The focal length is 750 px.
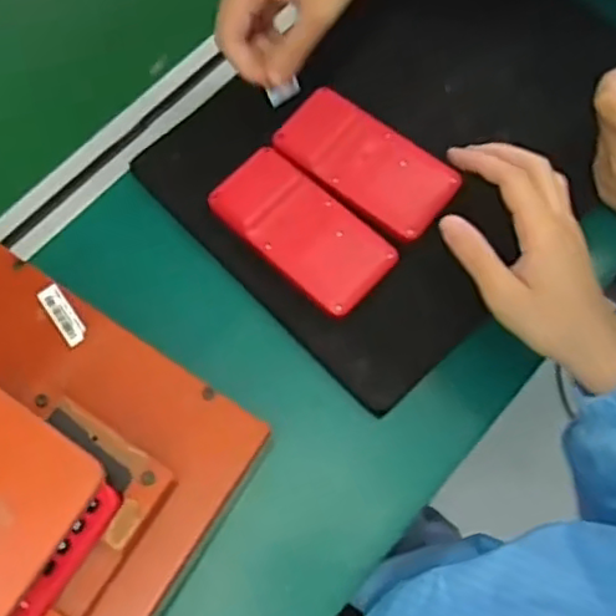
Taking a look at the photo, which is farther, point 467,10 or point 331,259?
point 467,10

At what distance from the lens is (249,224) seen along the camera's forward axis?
19.62 inches

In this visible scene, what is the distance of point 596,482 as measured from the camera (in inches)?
17.75

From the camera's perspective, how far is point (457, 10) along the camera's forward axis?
0.57 m

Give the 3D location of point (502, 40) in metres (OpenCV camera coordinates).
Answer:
(0.144, -0.202, 0.571)

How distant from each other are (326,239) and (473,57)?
0.19 m

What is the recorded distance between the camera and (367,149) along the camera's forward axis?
1.708ft

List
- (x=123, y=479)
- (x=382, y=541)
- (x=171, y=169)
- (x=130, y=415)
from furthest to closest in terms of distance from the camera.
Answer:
1. (x=171, y=169)
2. (x=382, y=541)
3. (x=130, y=415)
4. (x=123, y=479)

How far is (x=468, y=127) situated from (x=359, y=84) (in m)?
0.09

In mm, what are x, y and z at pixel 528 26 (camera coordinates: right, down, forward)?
(165, -214, 576)

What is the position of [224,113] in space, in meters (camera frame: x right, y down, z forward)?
(-0.062, -0.143, 0.538)

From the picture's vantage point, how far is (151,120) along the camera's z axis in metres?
0.55

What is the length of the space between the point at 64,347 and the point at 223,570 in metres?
0.17

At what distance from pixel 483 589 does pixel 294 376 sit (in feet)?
0.63

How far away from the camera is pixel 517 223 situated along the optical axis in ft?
1.43

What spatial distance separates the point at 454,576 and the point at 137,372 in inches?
7.66

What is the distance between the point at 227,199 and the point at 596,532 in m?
0.29

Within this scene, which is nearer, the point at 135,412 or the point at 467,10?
the point at 135,412

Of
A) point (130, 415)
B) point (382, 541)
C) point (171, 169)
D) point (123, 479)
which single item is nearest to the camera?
point (123, 479)

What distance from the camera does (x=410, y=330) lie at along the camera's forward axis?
0.48 meters

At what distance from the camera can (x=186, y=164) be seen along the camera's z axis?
0.53 metres

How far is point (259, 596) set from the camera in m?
0.47

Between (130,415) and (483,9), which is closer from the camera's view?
(130,415)
